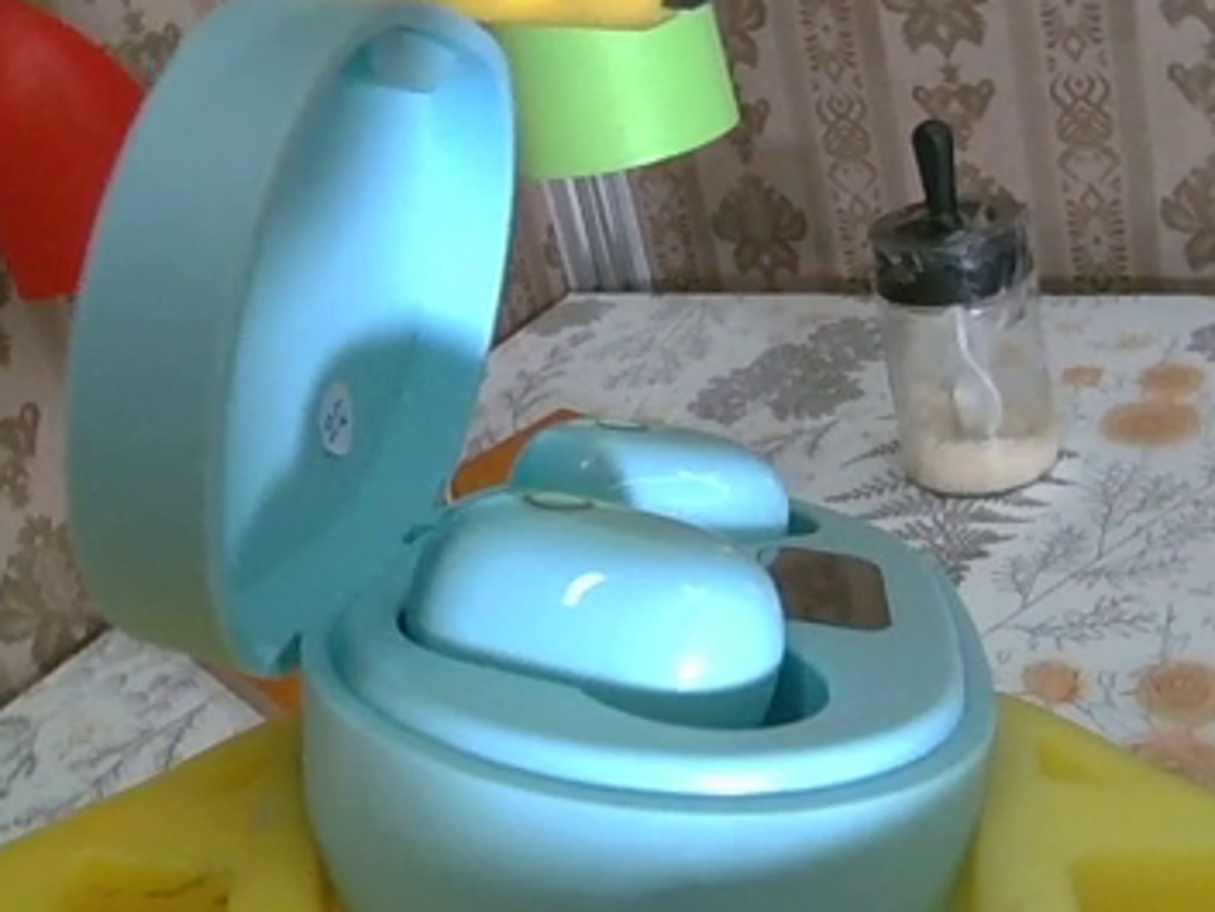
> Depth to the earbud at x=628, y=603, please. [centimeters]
Around 6.8cm.
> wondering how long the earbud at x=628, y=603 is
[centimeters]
Roughly 2.0cm.
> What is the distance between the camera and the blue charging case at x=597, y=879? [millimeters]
The depth is 59mm.
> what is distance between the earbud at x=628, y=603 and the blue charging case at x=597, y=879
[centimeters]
Around 1.4cm, point to point.
